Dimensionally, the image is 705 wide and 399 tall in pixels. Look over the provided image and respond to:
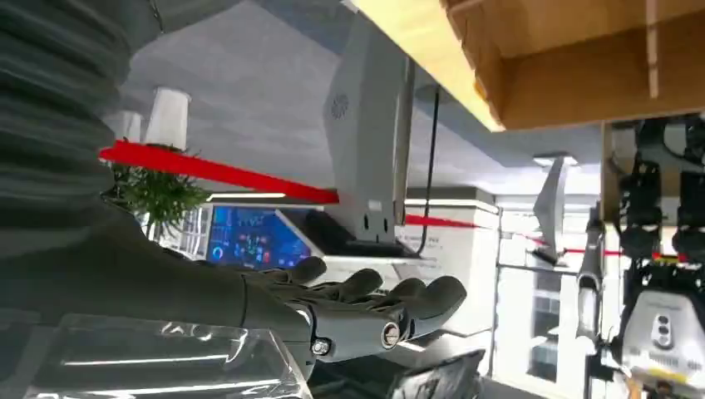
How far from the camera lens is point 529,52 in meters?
0.273

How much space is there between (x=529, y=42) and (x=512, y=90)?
0.035 m

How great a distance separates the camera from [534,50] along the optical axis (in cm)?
26.9

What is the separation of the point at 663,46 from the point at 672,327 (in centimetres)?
175.7

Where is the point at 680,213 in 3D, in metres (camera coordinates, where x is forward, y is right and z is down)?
(1.550, 1.425, 0.049)

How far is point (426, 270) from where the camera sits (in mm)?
6738

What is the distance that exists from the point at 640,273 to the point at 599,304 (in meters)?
0.230

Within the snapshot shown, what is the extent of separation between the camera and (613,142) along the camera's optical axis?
2.619m

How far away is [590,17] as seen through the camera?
0.232 meters

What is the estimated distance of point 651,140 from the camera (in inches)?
37.07

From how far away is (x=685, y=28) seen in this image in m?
0.215

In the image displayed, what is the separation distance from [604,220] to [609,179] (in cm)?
29.8

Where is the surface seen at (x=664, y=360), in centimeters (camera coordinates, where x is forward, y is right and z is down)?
(144.5, 126.3, 64.2)

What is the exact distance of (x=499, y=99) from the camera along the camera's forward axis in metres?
0.276

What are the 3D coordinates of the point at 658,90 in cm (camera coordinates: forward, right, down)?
(21.4, 18.4, -6.7)

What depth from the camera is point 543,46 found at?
0.264m
